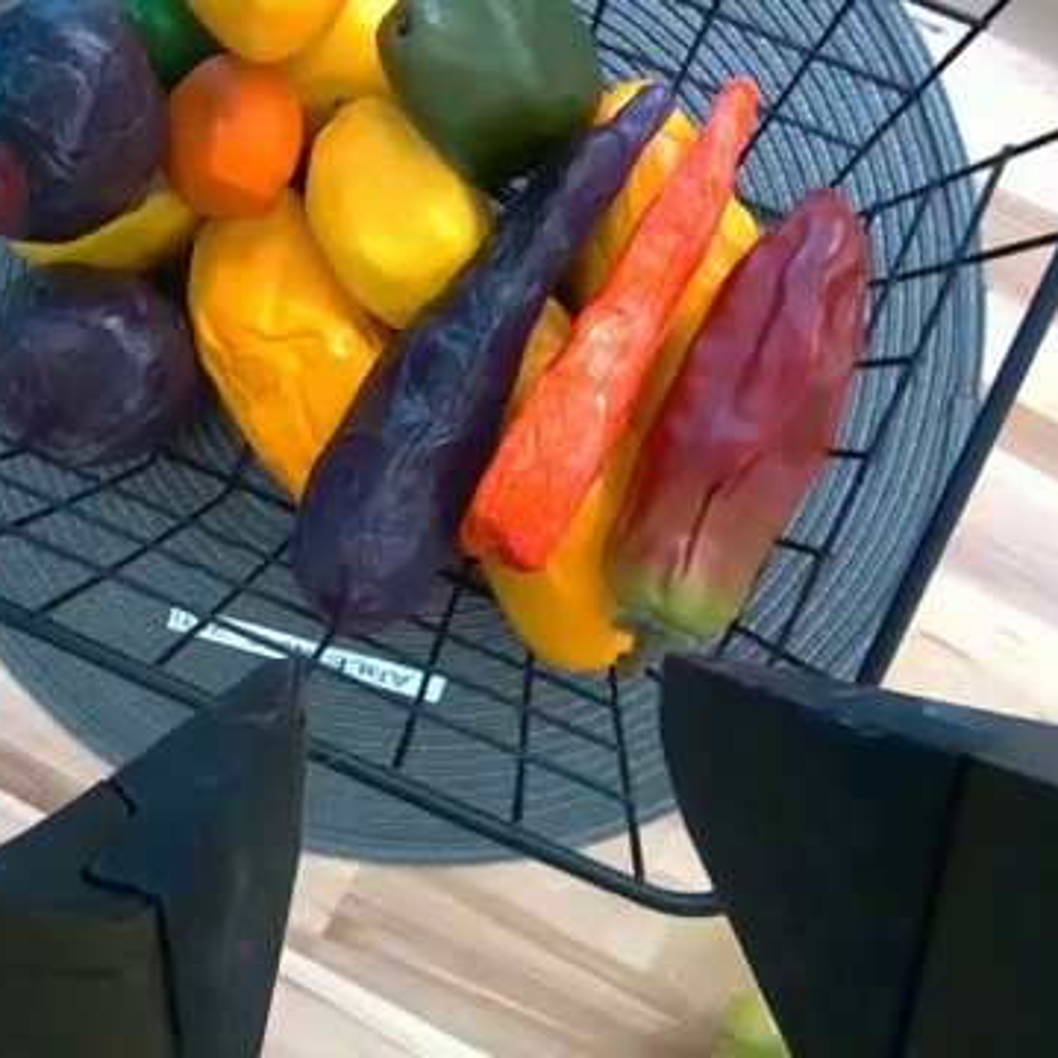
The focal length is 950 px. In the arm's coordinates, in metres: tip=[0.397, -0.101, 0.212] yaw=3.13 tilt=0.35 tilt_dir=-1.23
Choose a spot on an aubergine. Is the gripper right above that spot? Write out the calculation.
Aubergine: at (445, 374)
Spot straight below the gripper: (507, 579)
Error right in the image ≈ -0.016 m
Error up in the image ≈ 0.054 m
Image right, in the arm's axes = (cos(yaw), sin(yaw)) = (cos(3.13), sin(3.13)) = (-1.000, 0.012)
Image up, in the arm's axes = (-sin(yaw), cos(yaw)) = (-0.012, -1.000)
Move = error right · image right + error up · image up = -0.016 · (-1.000, 0.012) + 0.054 · (-0.012, -1.000) = (0.015, -0.054) m
Goal = tip + move = (0.397, -0.101) + (0.015, -0.054) = (0.412, -0.155) m
Distance to move = √(0.015² + (-0.054)²) = 0.056 m
Lined up (within 0.02 m)? 0.056 ≥ 0.02, so no
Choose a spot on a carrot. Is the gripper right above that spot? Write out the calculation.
Carrot: at (609, 336)
Spot straight below the gripper: (507, 579)
Error right in the image ≈ 0.025 m
Error up in the image ≈ 0.065 m
Image right, in the arm's axes = (cos(yaw), sin(yaw)) = (cos(3.13), sin(3.13)) = (-1.000, 0.012)
Image up, in the arm's axes = (-sin(yaw), cos(yaw)) = (-0.012, -1.000)
Move = error right · image right + error up · image up = 0.025 · (-1.000, 0.012) + 0.065 · (-0.012, -1.000) = (-0.026, -0.065) m
Goal = tip + move = (0.397, -0.101) + (-0.026, -0.065) = (0.371, -0.166) m
Distance to move = √((-0.026)² + (-0.065)²) = 0.070 m
Lined up (within 0.02 m)? 0.070 ≥ 0.02, so no
